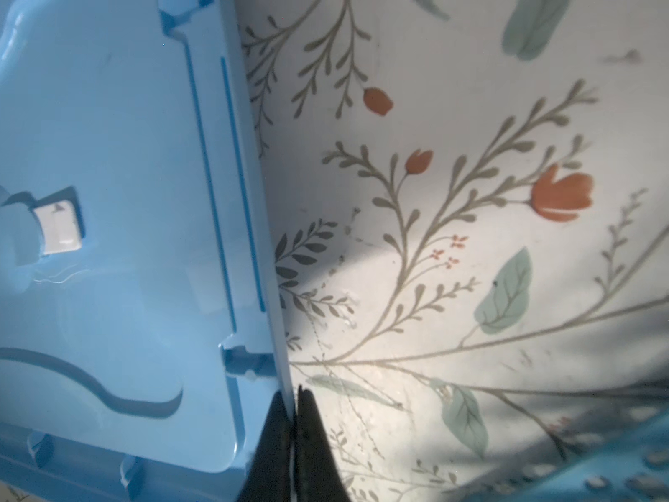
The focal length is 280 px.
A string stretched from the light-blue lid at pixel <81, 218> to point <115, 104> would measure 1.8 in.
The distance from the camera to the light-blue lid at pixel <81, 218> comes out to 4.0 in.
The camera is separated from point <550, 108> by 3.5 in.
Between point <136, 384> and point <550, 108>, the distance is 7.3 in.
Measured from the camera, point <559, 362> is 4.5 in away.
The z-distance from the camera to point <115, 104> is 3.5 in.
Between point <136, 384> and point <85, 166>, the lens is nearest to point <85, 166>.
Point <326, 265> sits 4.5 in from the camera.
